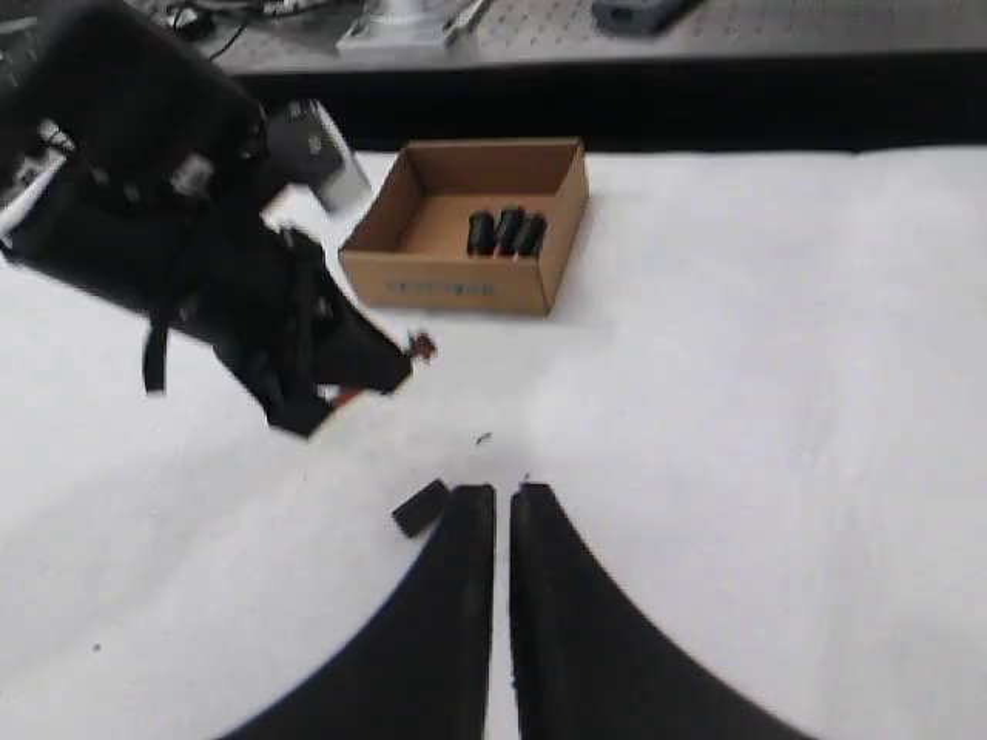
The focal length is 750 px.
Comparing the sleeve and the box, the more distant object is the box.
